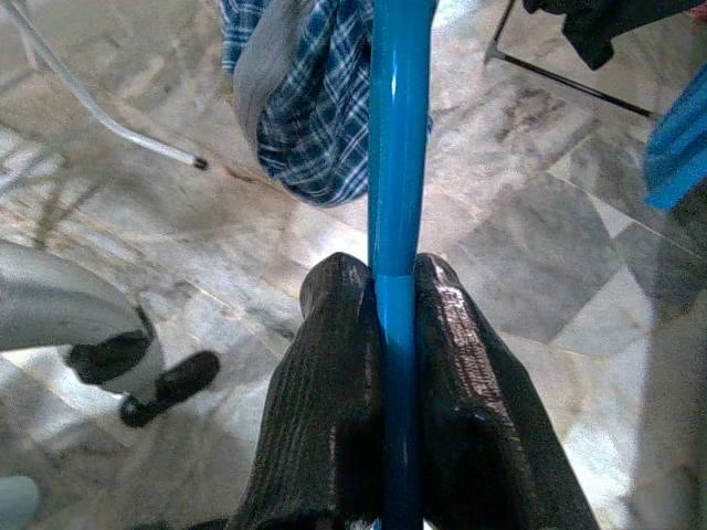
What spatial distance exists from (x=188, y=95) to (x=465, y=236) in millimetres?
765

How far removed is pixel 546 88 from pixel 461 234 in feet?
1.830

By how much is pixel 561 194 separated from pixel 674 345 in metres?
0.402

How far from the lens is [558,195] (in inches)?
42.24

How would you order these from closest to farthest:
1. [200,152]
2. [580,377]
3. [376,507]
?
[376,507] → [580,377] → [200,152]

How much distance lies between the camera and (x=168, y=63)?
3.800 feet

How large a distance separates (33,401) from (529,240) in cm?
103.3

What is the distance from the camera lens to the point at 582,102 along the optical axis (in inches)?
47.98

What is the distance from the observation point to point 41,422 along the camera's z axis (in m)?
0.770

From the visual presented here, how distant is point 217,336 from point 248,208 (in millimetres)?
292

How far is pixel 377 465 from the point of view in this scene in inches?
2.48

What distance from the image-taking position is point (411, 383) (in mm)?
70

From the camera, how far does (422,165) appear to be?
0.078 m

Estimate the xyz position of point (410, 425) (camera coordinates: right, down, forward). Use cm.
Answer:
(0.8, 2.5, 6.7)

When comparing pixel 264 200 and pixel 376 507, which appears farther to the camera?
pixel 264 200

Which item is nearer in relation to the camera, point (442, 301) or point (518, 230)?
point (442, 301)

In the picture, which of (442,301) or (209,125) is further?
(209,125)

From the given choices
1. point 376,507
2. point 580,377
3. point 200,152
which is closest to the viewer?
point 376,507

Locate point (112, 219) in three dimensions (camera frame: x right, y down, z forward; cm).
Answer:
(-51.8, -9.1, 94.7)

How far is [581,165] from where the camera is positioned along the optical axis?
3.679 ft

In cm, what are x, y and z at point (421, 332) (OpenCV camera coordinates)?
(1.1, 1.2, 7.4)

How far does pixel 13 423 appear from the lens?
767mm
